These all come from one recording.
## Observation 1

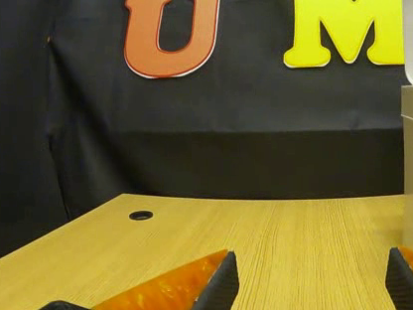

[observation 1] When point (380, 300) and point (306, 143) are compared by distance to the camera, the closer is point (380, 300).
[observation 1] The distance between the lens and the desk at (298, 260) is 0.432 metres.
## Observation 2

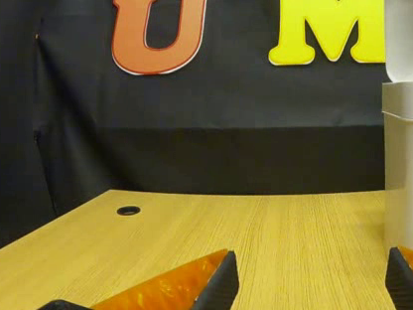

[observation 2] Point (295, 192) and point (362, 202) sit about 0.159 metres from each other.
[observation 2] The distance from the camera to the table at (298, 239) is 0.482 metres.
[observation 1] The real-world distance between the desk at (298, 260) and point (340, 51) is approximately 0.509 metres.
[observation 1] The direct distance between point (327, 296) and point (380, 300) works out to 0.064 metres.
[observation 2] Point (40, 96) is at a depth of 0.794 metres.
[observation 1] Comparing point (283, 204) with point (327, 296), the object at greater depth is point (283, 204).
